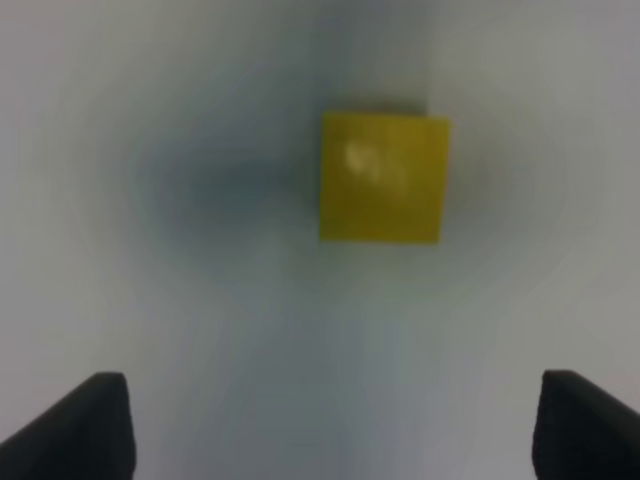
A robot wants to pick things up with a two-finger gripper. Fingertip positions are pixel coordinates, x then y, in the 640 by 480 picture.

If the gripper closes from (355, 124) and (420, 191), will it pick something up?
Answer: No

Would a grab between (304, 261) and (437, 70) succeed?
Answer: Yes

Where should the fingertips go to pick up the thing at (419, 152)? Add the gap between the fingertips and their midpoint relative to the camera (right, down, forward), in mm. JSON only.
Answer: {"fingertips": [[291, 171], [462, 174]], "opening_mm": 64, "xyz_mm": [19, -26, 225]}

